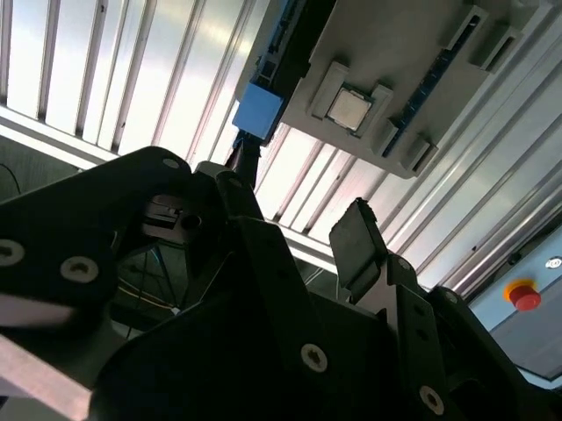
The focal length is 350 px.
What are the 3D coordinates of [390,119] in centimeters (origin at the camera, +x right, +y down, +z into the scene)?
(10.9, -8.8, 34.2)

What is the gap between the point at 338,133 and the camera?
0.355 metres

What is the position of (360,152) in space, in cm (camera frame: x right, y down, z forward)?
(8.5, -6.0, 36.5)

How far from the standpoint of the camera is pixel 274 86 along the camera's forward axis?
191 millimetres

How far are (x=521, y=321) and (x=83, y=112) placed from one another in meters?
0.583

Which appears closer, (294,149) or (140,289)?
(294,149)

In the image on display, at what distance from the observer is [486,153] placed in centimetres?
36.6

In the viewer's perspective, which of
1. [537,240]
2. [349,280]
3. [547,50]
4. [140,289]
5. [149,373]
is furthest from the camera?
[140,289]

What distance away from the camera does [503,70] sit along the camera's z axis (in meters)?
0.323

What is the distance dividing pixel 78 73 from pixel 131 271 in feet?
4.425

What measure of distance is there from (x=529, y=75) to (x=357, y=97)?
0.163m

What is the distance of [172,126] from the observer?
37.0 centimetres

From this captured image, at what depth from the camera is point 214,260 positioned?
3.85 inches

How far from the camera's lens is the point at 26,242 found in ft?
0.206

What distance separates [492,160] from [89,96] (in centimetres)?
43.1

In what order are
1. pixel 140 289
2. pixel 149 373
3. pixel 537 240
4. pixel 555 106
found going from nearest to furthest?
pixel 149 373, pixel 555 106, pixel 537 240, pixel 140 289

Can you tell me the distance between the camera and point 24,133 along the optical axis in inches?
14.95

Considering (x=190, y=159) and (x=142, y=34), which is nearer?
(x=142, y=34)

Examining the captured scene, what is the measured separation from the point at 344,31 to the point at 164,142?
0.705 ft

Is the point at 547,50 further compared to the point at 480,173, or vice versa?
the point at 480,173

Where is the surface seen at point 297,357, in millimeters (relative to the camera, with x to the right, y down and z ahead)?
(3, 27, 62)

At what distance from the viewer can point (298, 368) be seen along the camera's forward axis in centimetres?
6.1

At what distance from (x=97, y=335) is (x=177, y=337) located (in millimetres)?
15
